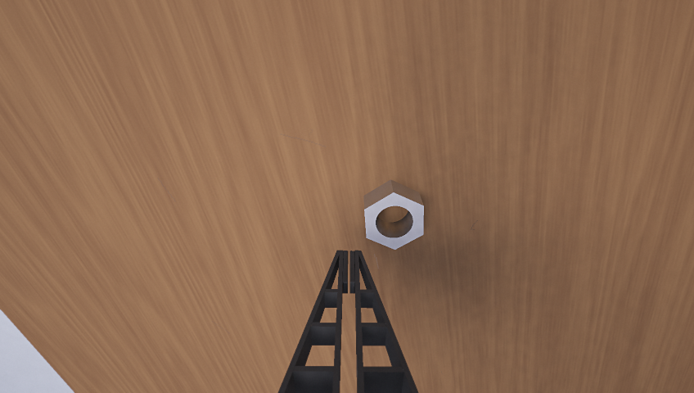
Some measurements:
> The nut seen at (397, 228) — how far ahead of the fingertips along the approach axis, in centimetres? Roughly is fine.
Approx. 3 centimetres
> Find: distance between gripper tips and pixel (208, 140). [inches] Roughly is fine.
Approx. 4 inches
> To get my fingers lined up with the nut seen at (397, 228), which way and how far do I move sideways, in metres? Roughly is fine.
0.03 metres to the right
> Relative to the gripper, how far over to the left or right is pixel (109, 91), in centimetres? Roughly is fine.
12 centimetres to the left
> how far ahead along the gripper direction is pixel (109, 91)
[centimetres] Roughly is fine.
Approx. 4 centimetres
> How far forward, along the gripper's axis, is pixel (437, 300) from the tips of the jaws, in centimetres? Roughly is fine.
Approx. 4 centimetres
